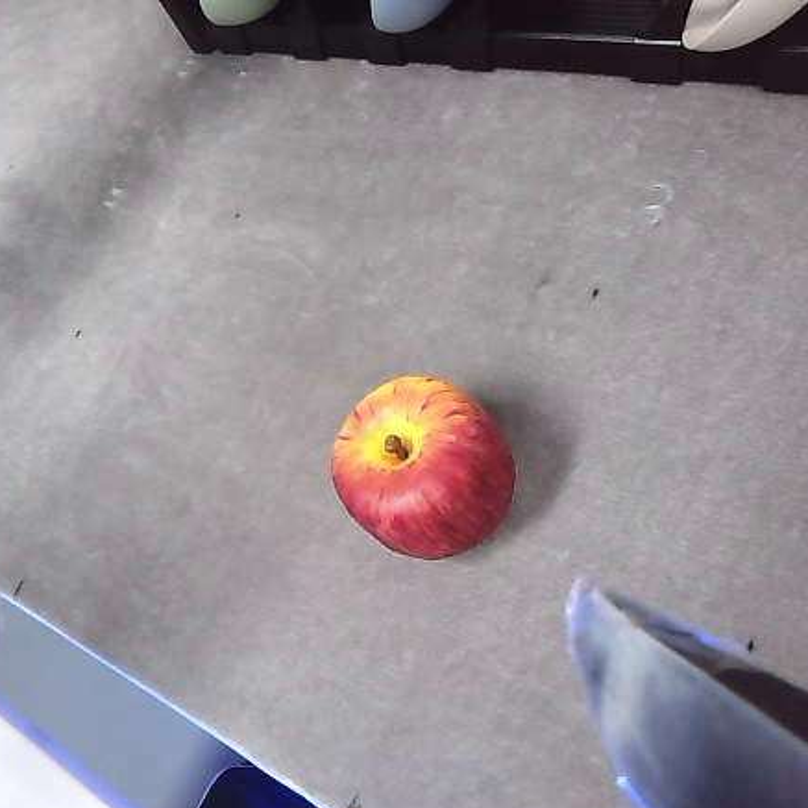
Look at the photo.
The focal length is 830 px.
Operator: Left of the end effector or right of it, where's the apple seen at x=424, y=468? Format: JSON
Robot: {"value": "right"}
